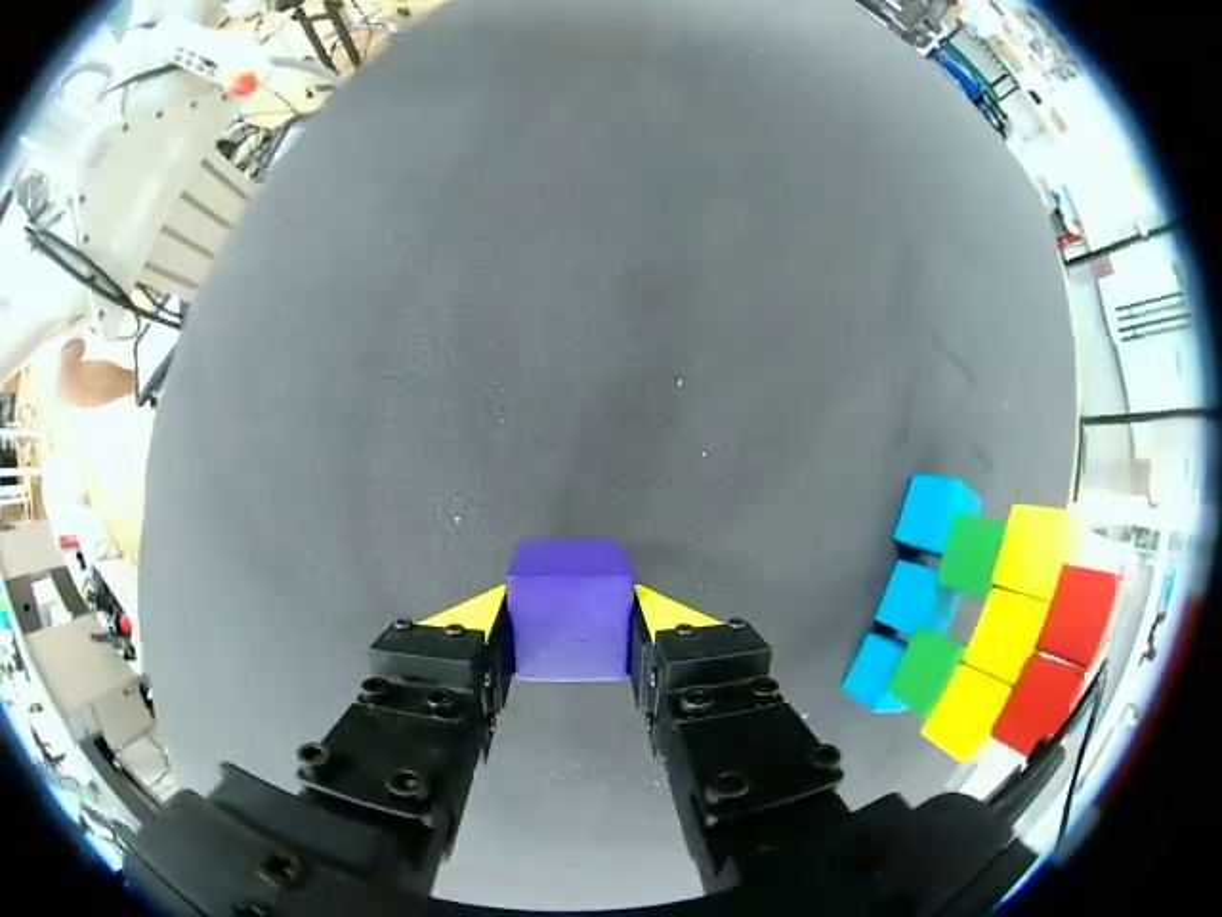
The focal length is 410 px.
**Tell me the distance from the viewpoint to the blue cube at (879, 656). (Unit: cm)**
Maybe 12.4 cm.

